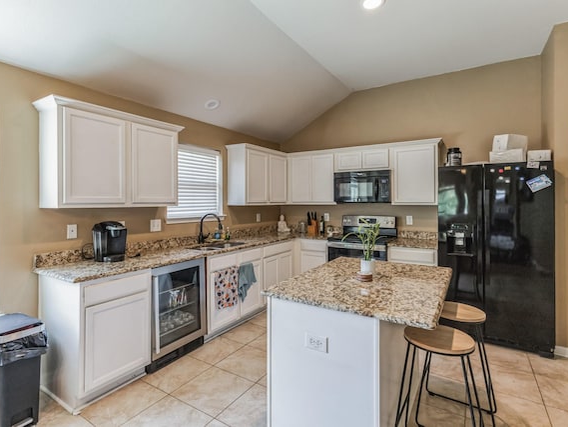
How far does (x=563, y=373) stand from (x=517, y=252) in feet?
3.39

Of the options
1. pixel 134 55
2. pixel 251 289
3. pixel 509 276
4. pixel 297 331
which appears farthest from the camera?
pixel 251 289

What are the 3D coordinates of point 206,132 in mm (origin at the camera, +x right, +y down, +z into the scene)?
(-980, -1014, 4021)

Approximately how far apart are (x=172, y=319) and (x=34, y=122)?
1.97 meters

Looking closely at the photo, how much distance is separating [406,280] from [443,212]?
165 cm

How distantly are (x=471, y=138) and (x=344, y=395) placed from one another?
12.1 feet

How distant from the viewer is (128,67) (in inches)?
108

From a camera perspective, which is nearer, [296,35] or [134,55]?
[134,55]

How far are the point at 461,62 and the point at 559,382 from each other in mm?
3380

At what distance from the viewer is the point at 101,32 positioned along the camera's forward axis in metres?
2.35

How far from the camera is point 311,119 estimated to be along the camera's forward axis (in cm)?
515

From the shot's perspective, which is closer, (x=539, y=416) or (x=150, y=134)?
(x=539, y=416)

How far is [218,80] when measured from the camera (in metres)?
3.37

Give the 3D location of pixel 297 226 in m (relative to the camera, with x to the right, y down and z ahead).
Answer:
(0.22, 0.21, 5.28)

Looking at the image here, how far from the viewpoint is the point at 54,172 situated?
7.75 feet

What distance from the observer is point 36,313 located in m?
2.47

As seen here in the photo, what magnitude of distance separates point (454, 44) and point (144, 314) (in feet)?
13.2

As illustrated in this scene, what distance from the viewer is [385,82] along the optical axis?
448cm

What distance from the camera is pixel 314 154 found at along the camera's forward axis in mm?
4782

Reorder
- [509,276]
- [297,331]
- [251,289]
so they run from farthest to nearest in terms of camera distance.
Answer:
[251,289]
[509,276]
[297,331]

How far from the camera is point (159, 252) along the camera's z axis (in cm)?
323

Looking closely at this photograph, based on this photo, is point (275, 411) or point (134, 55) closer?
point (275, 411)

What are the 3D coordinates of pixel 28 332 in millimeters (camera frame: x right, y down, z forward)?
(-1649, 766, 2039)
